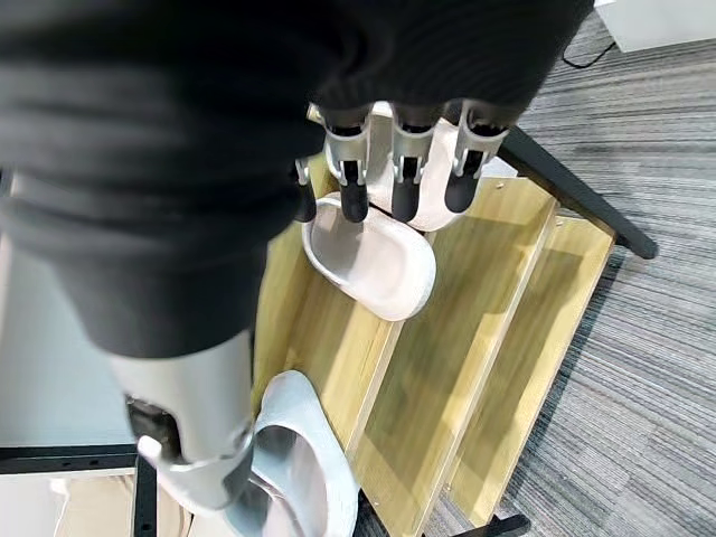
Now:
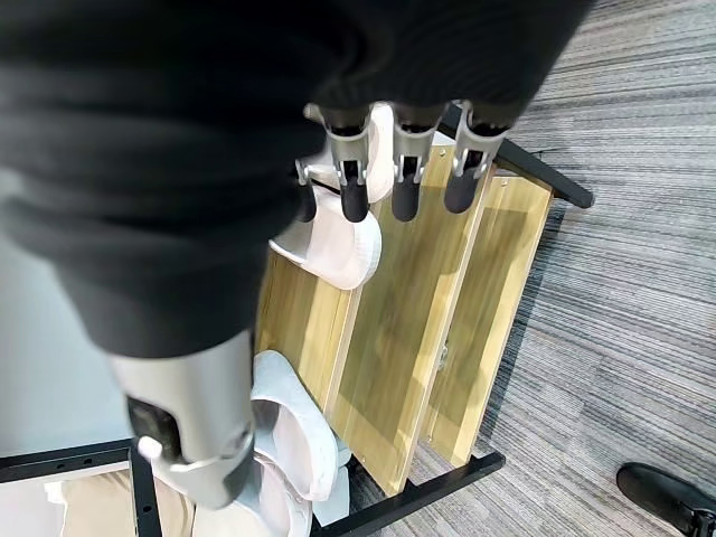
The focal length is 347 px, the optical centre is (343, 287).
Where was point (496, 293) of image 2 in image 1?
[540, 340]
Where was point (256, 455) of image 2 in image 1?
[264, 483]
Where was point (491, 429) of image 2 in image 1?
[518, 487]
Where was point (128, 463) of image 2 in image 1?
[134, 470]
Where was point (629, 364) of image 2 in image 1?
[687, 438]
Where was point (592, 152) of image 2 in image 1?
[659, 201]
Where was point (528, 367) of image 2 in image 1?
[567, 425]
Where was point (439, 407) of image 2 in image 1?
[462, 456]
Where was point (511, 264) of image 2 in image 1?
[560, 310]
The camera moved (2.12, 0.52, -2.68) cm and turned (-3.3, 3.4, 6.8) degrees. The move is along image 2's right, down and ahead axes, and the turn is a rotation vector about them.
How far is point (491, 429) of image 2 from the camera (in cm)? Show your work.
Same point in image 1: (518, 487)
Lens distortion: small
Without the rotation = (518, 487) rotated by (3.3, -3.4, -6.8) degrees = (508, 437)
Shift in x = 508 - 491 = 17 px
Pixels from centre = 508 - 343 = 165 px
Depth = (focal length * move right - pixels from centre * move ahead) / shift = (347 * 2.12 - 165 * (-2.68)) / 17 = (735.64 - (-442.2)) / 17 = 1177.84 / 17 = 69.3 cm
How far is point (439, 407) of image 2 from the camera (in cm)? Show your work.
Same point in image 1: (462, 456)
Lens distortion: small
Without the rotation = (462, 456) rotated by (3.3, -3.4, -6.8) degrees = (454, 416)
Shift in x = 454 - 439 = 15 px
Pixels from centre = 454 - 343 = 111 px
Depth = (focal length * move right - pixels from centre * move ahead) / shift = (347 * 2.12 - 111 * (-2.68)) / 15 = (735.64 - (-297.48)) / 15 = 1033.12 / 15 = 68.9 cm
